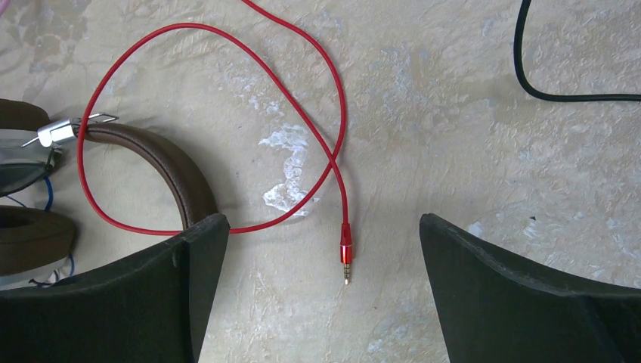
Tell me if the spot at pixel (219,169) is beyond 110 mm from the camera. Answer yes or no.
yes
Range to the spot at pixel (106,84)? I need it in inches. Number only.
8.9
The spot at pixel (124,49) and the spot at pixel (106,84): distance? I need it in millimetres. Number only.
38
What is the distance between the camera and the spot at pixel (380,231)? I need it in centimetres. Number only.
19.8
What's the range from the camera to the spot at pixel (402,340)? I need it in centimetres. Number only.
19.5
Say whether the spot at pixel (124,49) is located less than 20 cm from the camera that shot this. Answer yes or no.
no
